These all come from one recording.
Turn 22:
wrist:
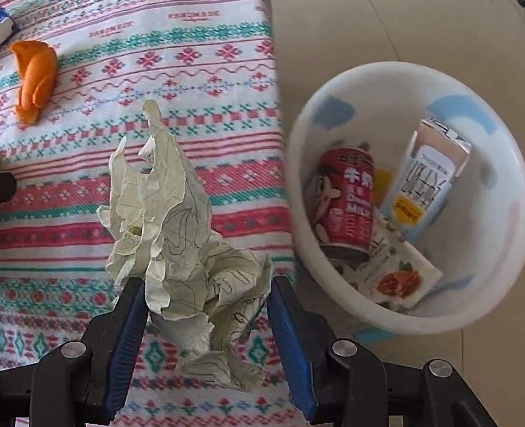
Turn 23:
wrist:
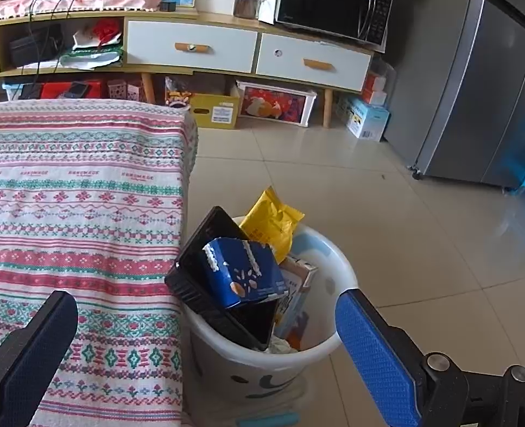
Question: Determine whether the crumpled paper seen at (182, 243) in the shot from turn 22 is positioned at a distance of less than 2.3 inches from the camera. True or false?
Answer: false

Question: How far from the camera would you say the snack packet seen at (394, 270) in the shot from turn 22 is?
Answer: approx. 10.4 inches

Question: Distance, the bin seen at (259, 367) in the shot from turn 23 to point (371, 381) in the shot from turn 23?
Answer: approx. 7.8 inches

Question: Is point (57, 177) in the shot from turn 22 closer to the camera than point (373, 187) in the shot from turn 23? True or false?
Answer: true

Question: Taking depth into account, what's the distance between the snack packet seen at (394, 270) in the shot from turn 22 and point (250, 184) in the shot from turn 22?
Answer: approx. 6.2 inches

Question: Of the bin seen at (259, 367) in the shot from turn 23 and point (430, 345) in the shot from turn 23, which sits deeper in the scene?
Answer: point (430, 345) in the shot from turn 23

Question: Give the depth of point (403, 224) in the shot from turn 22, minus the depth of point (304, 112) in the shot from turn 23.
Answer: -43.1 inches

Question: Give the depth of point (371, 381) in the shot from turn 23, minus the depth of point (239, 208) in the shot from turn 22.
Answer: -3.7 inches

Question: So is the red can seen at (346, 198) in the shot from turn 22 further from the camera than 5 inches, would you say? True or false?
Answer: true

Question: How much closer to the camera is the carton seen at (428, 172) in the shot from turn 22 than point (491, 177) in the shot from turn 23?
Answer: 43.2 inches

